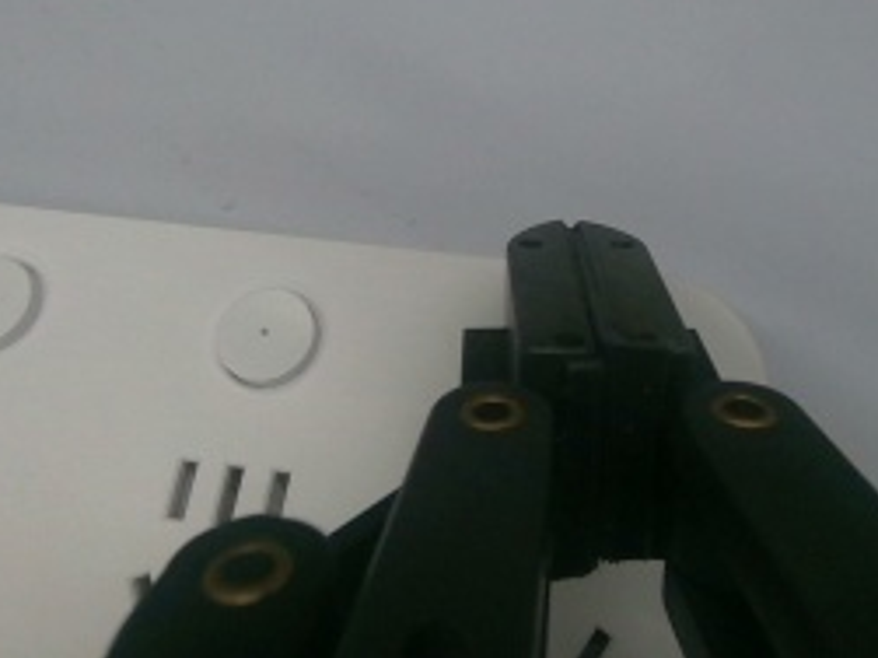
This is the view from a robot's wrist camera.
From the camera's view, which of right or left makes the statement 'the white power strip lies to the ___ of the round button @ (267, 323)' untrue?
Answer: right
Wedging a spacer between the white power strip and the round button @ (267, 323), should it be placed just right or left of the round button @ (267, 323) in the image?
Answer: left
